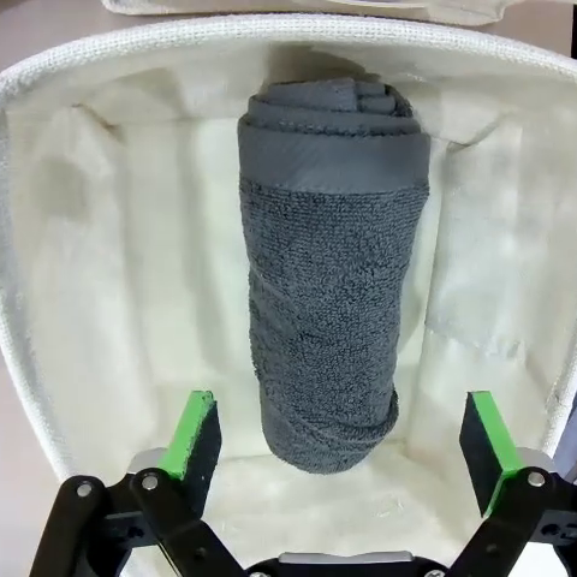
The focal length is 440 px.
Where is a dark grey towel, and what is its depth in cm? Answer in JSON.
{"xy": [335, 150], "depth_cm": 14.9}
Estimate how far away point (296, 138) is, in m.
0.15
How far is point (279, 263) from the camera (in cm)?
17.0
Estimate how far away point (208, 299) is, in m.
0.24
